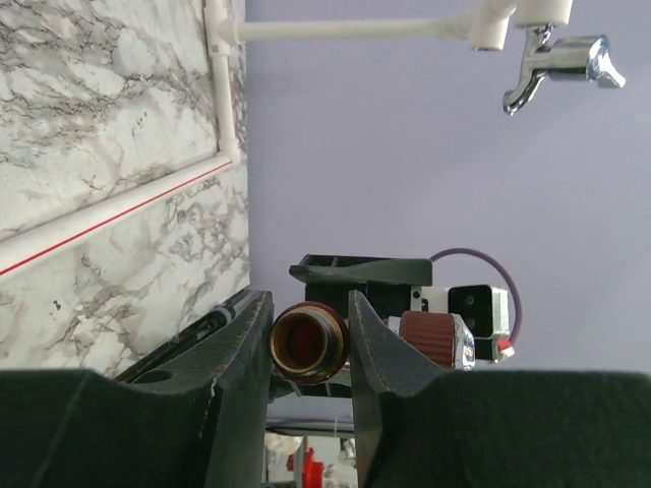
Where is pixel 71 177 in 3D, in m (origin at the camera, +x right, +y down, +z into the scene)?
(-0.219, -0.061, 0.336)

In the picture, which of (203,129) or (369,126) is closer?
(203,129)

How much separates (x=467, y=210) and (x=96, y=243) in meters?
0.667

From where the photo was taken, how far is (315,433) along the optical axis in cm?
88.1

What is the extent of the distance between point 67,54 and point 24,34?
41mm

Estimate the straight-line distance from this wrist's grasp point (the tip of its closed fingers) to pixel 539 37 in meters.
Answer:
0.288

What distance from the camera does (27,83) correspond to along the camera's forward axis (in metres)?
0.291

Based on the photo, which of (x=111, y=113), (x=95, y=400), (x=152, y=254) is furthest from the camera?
(x=152, y=254)

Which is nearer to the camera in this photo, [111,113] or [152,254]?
[111,113]

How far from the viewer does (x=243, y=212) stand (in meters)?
0.798

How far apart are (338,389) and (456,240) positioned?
57.2 centimetres

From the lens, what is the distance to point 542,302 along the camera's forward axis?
0.808 m

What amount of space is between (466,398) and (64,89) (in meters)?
0.399

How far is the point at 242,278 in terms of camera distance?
2.624 feet

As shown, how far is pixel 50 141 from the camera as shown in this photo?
312 mm

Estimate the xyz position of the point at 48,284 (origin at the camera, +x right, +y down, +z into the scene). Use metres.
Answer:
(-0.224, 0.028, 0.314)

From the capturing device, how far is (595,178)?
759 millimetres

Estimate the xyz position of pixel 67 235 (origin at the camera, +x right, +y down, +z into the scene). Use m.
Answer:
(-0.199, -0.010, 0.300)

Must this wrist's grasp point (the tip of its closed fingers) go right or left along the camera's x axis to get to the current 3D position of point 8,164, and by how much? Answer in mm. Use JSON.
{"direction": "left", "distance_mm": 219}

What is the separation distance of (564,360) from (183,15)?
3.019 feet

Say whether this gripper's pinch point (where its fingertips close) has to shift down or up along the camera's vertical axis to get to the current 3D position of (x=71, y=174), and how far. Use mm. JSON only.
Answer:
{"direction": "up", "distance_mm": 82}

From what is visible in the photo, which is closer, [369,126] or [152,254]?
[152,254]

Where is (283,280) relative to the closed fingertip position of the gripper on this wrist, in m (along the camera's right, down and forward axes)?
(-0.093, 0.049, 0.726)

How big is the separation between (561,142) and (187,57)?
0.681 meters

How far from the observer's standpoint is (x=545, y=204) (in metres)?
0.781

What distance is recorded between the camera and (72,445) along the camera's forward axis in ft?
0.118

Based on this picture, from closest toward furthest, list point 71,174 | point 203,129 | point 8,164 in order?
point 8,164 → point 71,174 → point 203,129
